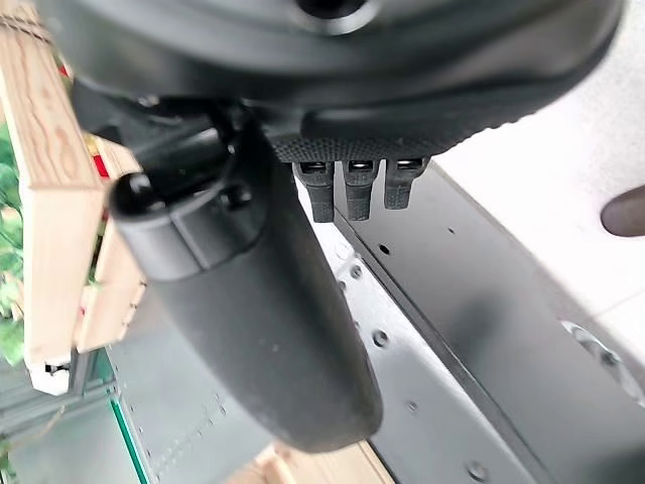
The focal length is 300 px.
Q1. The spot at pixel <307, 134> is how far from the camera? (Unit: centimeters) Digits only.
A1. 6.1

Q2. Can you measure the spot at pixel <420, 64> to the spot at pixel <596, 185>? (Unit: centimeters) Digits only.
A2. 63.4

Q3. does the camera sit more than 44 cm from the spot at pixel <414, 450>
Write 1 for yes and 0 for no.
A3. 0

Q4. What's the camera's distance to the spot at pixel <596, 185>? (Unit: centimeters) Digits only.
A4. 49.2

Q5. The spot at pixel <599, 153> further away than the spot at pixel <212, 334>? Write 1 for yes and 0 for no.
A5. 1

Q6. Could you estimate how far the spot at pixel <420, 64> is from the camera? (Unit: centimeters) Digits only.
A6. 4.7

